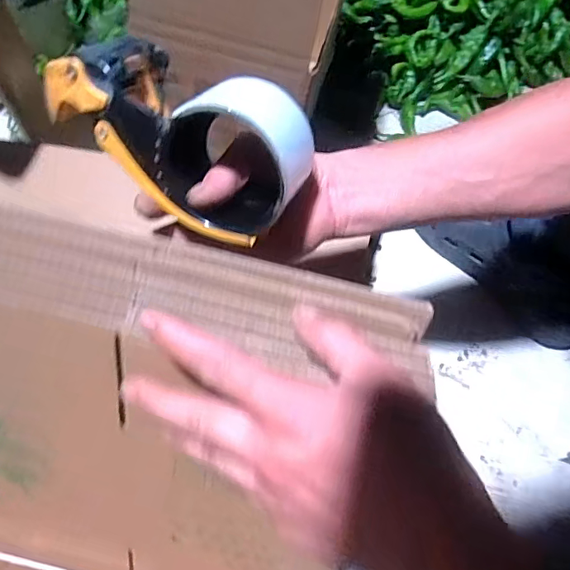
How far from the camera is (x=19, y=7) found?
662 mm

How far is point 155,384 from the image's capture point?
0.259 m

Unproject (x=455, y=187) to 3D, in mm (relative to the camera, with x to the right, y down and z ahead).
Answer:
(117, -68, 349)

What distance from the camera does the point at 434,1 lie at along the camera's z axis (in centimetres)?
75.1

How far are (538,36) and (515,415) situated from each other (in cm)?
58.2

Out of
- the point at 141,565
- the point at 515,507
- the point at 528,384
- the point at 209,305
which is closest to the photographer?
the point at 209,305

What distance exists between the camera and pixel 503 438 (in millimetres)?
593

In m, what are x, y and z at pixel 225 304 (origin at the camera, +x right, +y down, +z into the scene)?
(-0.034, 0.011, 0.278)

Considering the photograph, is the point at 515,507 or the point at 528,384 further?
the point at 528,384

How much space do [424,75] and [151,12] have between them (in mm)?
511

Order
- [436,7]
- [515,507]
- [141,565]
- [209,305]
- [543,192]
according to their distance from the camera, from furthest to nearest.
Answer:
[436,7]
[515,507]
[141,565]
[543,192]
[209,305]

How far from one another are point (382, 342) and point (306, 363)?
0.045 meters

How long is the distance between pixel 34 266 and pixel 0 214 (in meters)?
0.050

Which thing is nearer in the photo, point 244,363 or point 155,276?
point 244,363

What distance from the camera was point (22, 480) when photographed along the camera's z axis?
0.384 m

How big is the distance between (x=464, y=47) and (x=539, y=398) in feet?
1.746

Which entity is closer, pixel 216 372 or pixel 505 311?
pixel 216 372

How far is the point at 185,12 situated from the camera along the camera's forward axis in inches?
15.43

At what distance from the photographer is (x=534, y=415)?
0.611 m

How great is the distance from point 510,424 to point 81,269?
0.525 metres

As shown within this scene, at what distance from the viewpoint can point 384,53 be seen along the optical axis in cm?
77.8

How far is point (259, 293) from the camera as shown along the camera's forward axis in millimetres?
285

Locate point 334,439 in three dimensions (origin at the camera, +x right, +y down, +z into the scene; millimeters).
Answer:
(20, 64, 213)
